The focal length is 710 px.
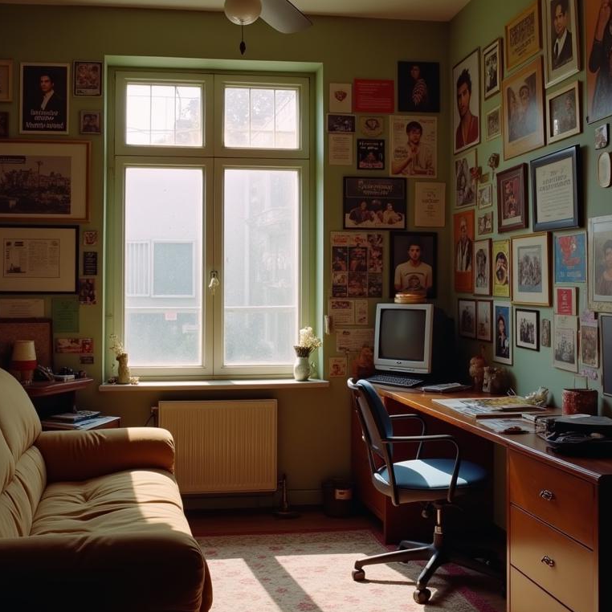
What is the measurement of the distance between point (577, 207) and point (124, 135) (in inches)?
104

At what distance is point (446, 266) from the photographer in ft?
14.5

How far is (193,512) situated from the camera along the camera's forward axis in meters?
4.21

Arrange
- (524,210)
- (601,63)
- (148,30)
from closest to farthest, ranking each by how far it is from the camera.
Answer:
(601,63) < (524,210) < (148,30)

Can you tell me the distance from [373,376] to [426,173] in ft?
4.25

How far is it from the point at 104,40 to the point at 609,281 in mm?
3042

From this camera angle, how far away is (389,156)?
14.4 feet

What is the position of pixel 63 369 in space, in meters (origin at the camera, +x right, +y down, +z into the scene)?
(-1.38, 0.36, 3.96)

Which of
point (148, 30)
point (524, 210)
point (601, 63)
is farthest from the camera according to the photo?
point (148, 30)

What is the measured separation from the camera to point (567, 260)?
3.15 metres

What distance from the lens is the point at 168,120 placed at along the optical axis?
435cm

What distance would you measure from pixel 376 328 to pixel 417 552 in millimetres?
1365

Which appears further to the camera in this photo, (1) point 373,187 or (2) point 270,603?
(1) point 373,187

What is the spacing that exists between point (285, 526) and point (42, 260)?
2.05 m

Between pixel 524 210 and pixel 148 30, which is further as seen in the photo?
pixel 148 30

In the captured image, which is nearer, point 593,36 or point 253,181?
point 593,36

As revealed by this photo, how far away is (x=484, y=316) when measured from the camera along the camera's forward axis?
154 inches

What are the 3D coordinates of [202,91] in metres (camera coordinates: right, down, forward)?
(-0.64, -1.33, 4.39)

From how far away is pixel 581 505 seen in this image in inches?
82.0

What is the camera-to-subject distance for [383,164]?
4.38 metres

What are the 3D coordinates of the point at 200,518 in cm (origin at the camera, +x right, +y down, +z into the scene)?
(-62, 124, 412)

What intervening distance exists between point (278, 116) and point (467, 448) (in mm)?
2314

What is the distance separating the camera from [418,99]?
14.5 feet
